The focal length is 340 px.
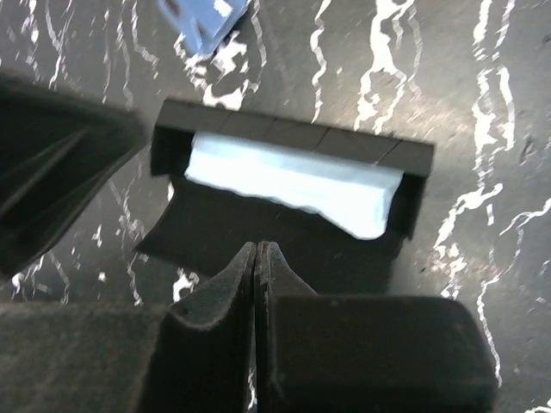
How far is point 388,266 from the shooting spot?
21.1 centimetres

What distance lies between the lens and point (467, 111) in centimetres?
18.8

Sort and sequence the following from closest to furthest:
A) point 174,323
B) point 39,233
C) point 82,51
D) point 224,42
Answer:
point 174,323 → point 39,233 → point 224,42 → point 82,51

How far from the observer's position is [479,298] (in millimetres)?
199

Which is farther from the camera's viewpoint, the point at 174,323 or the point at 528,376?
the point at 528,376

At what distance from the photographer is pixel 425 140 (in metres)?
0.20

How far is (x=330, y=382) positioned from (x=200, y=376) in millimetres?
20

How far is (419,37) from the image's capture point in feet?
0.62

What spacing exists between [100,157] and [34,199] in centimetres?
3.0

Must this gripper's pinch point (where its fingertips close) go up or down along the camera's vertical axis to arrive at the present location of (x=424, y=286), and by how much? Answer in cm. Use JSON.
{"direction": "down", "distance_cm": 3.1}

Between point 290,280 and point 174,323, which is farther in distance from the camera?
point 290,280

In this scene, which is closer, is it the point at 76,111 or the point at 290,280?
the point at 290,280

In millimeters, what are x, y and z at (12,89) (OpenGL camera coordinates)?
(-79, 36, -100)

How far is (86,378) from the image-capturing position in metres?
0.03

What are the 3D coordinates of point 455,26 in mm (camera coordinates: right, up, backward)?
(99, 101, -184)

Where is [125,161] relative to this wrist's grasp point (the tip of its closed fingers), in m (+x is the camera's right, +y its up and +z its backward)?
(-0.060, 0.038, -0.002)

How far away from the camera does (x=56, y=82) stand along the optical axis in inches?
10.33

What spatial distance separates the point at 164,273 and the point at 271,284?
18.7 centimetres

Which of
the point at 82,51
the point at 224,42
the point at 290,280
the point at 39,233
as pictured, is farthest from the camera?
the point at 82,51

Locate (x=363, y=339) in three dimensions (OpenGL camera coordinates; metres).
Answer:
(0.008, -0.012, -0.032)

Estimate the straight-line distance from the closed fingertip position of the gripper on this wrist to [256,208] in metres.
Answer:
0.08

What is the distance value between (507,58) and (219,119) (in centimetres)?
16.0

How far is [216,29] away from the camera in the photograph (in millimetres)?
203

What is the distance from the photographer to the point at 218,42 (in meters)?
0.21

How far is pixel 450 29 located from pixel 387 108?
0.05m

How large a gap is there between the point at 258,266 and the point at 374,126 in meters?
0.13

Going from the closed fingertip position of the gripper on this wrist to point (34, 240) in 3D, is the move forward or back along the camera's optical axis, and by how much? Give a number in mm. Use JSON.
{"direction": "back", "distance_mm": 31}
